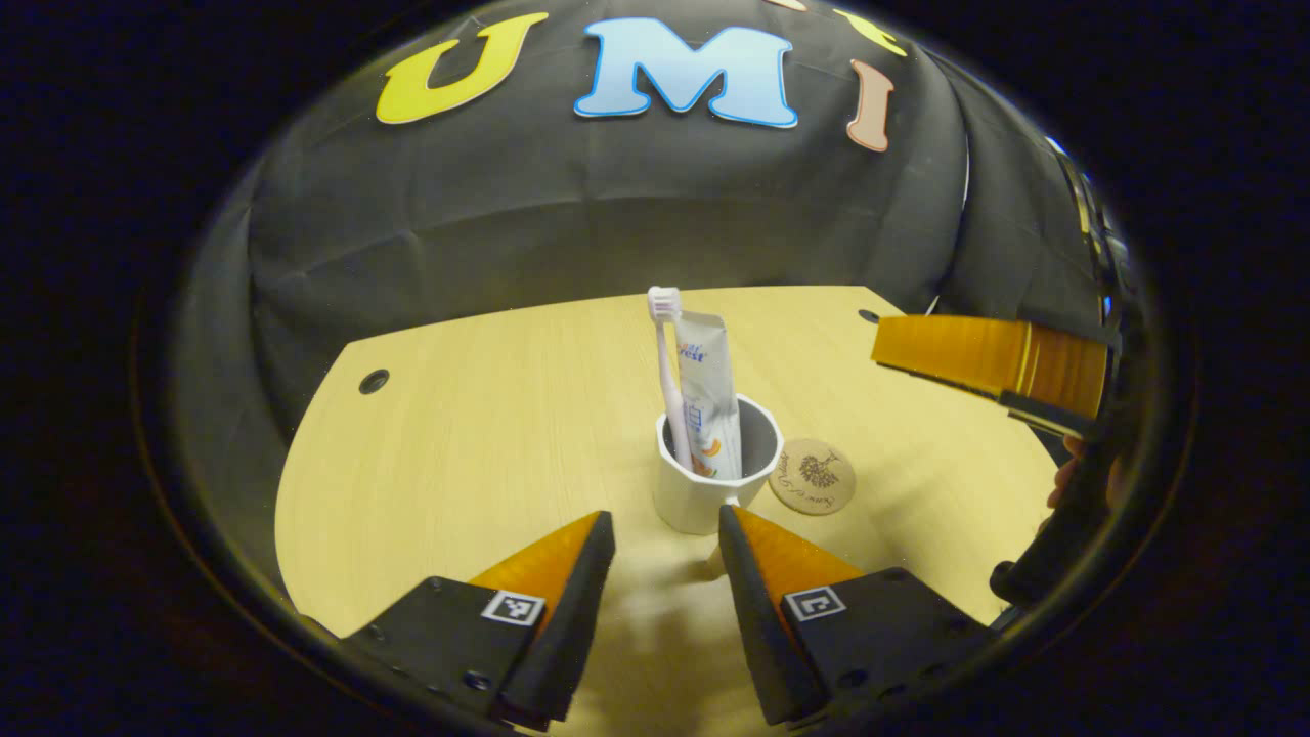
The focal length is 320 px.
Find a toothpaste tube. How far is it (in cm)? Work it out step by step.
Location: (711, 410)
Opposite edges: (683, 399), (734, 392)
Apparent span = sqrt((734 - 683)^2 + (399 - 392)^2) = 51 px
Actual span ≈ 3.1 cm
Depth = focal length * actual span / apparent span = 320 * 3.1 / 51 = 19.5 cm
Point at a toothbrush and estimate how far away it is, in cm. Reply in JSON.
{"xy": [661, 295], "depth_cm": 16.6}
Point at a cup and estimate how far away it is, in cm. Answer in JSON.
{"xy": [693, 494], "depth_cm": 17.6}
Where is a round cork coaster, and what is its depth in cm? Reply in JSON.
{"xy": [812, 479], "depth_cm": 26.0}
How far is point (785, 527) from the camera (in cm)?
22.8
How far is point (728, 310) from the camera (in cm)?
50.2
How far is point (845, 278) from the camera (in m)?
0.618
